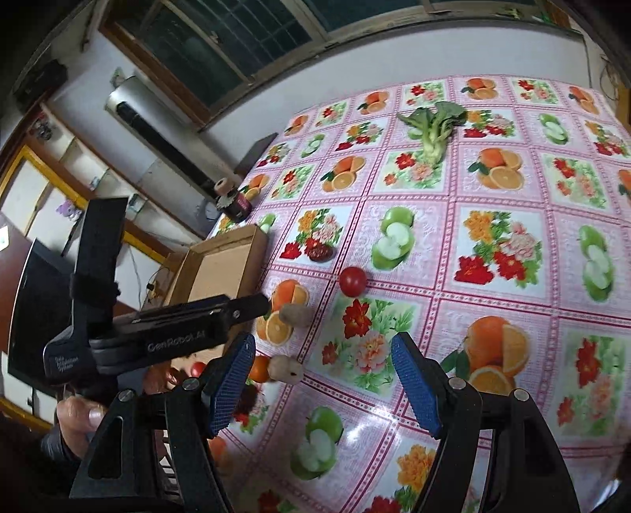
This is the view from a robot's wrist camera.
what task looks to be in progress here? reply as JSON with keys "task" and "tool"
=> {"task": "apparently sorting or picking up produce on a table with a box", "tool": "handheld two-jaw gripper"}
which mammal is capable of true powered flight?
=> the bat
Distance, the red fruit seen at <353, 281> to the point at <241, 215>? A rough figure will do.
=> 13 in
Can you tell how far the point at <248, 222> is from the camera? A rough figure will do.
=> 19 in
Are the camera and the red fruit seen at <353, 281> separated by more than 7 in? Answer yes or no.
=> yes
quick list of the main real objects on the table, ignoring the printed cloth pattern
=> cardboard box, broccoli-like green vegetable, small red and brownish produce items, dark jar
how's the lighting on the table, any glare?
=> The scene is lit well enough to see clearly, with some shiny glare on the tablecloth.
